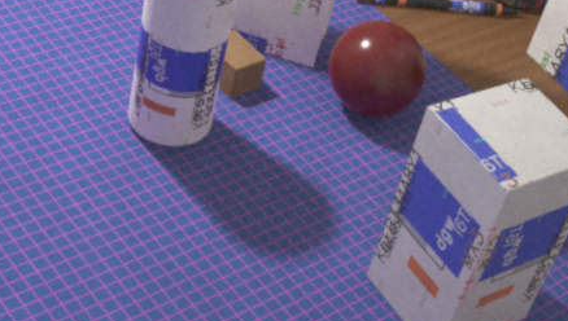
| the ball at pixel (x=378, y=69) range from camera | 76.5 centimetres |
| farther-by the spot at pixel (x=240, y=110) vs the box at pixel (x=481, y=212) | 19.5 centimetres |
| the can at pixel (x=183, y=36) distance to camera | 68.7 centimetres |
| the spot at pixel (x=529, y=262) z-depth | 64.8 centimetres |
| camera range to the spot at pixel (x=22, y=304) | 64.1 centimetres |
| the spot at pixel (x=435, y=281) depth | 64.5 centimetres |
